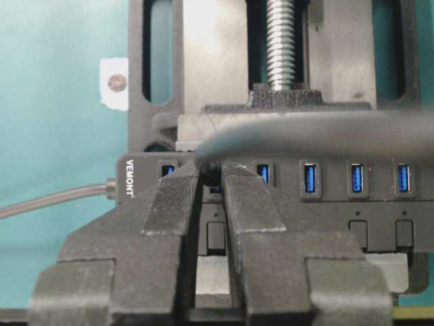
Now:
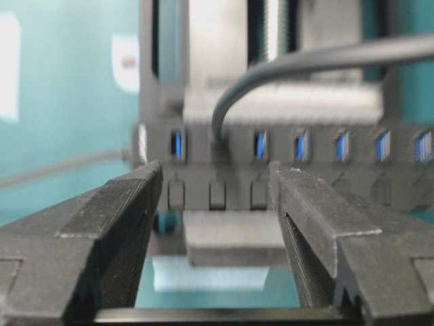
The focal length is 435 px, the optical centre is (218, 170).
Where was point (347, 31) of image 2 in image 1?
[359, 48]
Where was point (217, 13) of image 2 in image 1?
[213, 30]
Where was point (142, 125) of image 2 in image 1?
[129, 160]
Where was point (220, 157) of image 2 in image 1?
[218, 195]
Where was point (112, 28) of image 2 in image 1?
[99, 46]
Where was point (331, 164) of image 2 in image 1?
[344, 203]
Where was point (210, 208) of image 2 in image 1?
[208, 254]
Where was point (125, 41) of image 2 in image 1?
[113, 60]
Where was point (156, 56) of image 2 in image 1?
[148, 76]
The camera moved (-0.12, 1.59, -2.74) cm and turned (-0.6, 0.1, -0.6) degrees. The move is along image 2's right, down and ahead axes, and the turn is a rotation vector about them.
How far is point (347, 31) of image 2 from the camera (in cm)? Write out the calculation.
Same point in image 1: (359, 48)
Lens distortion: small
Corrected for the turn = (359, 48) rotated by (0.6, -0.1, 0.6) degrees = (360, 45)
Shift in y = 45 − 31 = 14 px
Pixels from centre = 45 − 170 = -125 px
Depth = (focal length × move down − pixels from centre × move ahead) ÷ shift = (435 × 1.59 − (-125) × (-2.74)) ÷ 14 = (691.65 − 342.5) ÷ 14 = 349.15 ÷ 14 = 24.9 cm
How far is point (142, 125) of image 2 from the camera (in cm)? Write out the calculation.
Same point in image 1: (129, 160)
Lens distortion: small
Corrected for the turn = (129, 160) rotated by (0.6, -0.1, 0.6) degrees = (128, 155)
Shift in y = 155 − 125 = 30 px
Pixels from centre = 155 − 170 = -15 px
Depth = (focal length × move down − pixels from centre × move ahead) ÷ shift = (435 × 1.59 − (-15) × (-2.74)) ÷ 30 = (691.65 − 41.1) ÷ 30 = 650.55 ÷ 30 = 21.7 cm
